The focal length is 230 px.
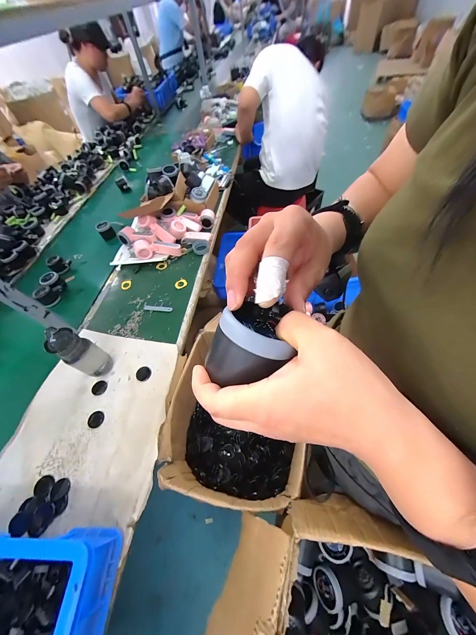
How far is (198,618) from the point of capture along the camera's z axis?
2.795 ft

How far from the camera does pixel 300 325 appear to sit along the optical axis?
5.18 inches

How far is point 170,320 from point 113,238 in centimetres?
54.4

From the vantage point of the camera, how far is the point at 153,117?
1716mm

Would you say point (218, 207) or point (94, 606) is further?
point (218, 207)

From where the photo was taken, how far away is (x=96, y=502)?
447mm

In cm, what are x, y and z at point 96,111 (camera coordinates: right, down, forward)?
(-92.6, -134.9, 147.8)

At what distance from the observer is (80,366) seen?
543 mm

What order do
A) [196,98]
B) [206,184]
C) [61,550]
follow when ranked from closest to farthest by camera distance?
[61,550] → [206,184] → [196,98]

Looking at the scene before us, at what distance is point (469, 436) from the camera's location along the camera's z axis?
13.0 cm

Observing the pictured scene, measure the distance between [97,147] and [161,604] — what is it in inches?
85.52

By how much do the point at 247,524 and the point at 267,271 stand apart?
528 millimetres

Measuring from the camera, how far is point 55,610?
0.357m

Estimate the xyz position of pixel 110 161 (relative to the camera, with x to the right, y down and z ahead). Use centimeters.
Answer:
(-76.2, -93.7, 135.1)

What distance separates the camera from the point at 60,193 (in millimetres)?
1113

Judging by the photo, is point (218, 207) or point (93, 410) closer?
point (93, 410)

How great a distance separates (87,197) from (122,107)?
80.8 cm

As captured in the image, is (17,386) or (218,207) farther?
(218,207)

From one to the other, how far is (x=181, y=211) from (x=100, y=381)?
688 millimetres

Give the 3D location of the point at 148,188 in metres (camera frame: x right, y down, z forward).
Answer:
(-0.364, -0.523, 0.913)

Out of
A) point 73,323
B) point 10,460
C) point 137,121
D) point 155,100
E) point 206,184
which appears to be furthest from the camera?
point 155,100

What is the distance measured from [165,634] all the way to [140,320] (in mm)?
1141

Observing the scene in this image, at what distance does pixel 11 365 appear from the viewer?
2.458ft
